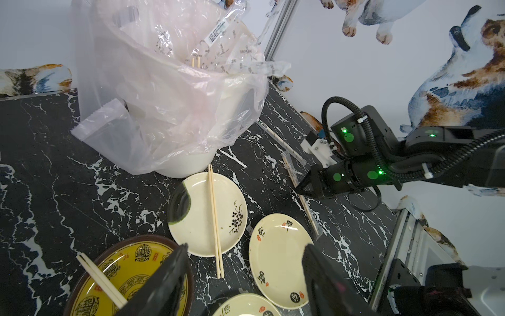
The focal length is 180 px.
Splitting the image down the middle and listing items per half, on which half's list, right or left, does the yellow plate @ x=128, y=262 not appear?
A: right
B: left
A: right
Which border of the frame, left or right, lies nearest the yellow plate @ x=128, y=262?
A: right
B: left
B: left
